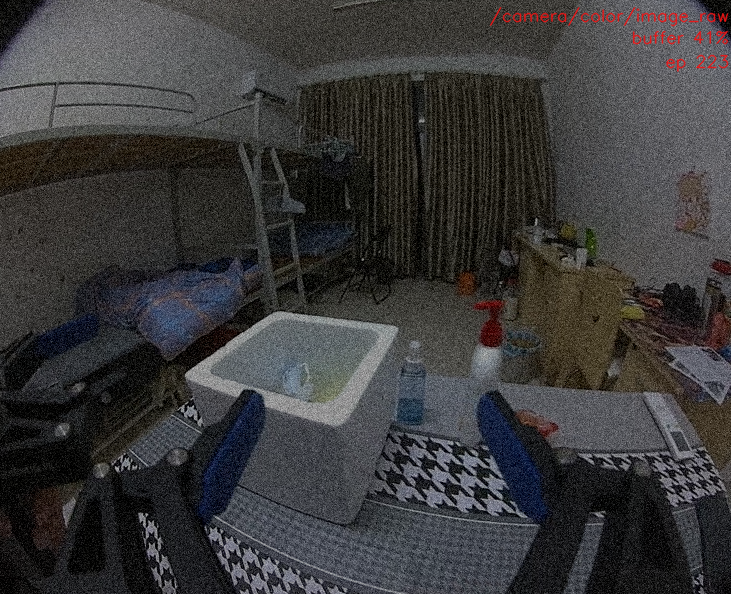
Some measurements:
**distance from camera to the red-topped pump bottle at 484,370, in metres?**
0.32

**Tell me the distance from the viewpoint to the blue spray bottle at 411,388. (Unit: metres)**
0.40

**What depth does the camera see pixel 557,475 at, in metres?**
0.06

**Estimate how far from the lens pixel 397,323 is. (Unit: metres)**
2.59

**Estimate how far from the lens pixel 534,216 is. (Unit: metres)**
3.20

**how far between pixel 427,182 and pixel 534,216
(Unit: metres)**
1.37

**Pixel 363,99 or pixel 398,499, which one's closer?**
pixel 398,499

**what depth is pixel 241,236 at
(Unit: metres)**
3.10

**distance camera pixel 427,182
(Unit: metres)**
3.51

